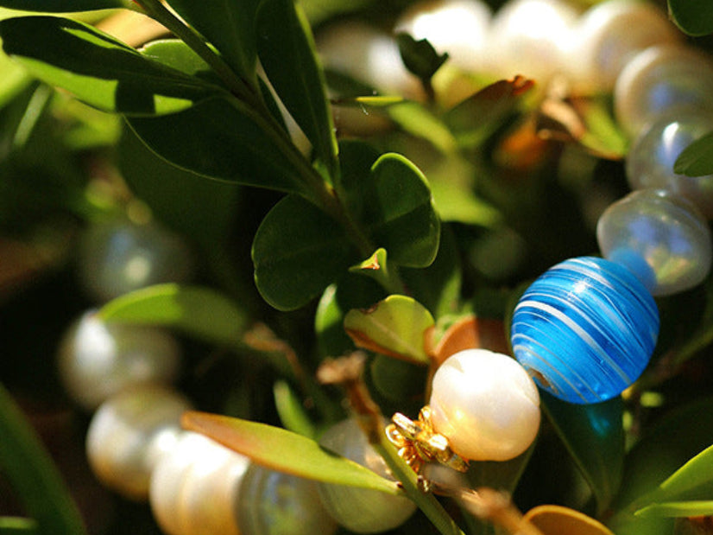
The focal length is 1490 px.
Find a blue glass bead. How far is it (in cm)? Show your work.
Pixel: (584, 330)
Edge pixels: (528, 373), (643, 285)
Span in the image = √((643 − 528)² + (373 − 285)²) = 145 px
Physical span ≈ 1.1 cm
Distance from the camera = focal length × physical span / span in the image = 1490 × 1.1 / 145 = 11.3 cm
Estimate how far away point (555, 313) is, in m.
0.110
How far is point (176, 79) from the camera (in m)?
0.111
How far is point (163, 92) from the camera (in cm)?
11.3
